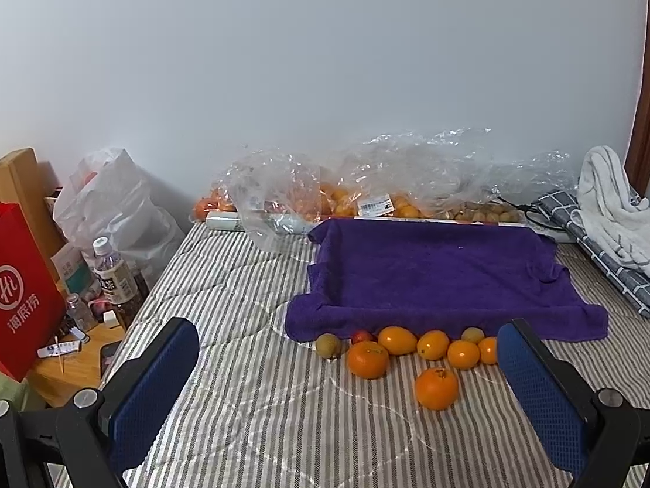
<question>What distance separates the grey-striped quilted mattress at [280, 463] from the camera? Measure in centimeters.</question>
<answer>24.9</answer>
<question>Give your best guess for how wide the large orange at [368, 359] is. Measure in centimeters.</question>
<answer>4.1</answer>
<question>Who's closer to the camera, the yellow-green fruit at [329, 347] or the purple towel at [417, 275]?</question>
<answer>yellow-green fruit</answer>
<question>Work out how far the yellow-green fruit at [329, 347] is from the large orange at [368, 359]. Measure in centimeters.</question>
<answer>4.6</answer>
